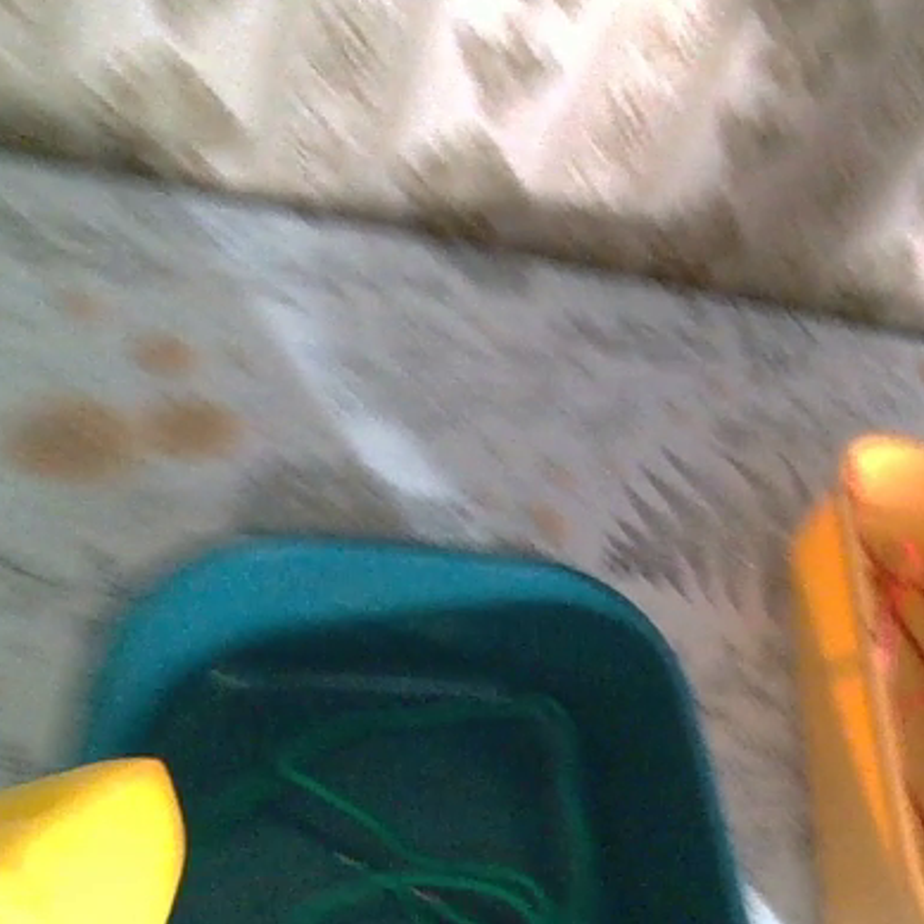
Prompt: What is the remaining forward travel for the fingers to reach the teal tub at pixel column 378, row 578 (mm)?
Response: 155

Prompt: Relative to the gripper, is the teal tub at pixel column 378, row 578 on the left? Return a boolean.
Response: True

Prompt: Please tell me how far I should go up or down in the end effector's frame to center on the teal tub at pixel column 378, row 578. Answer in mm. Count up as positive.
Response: -75

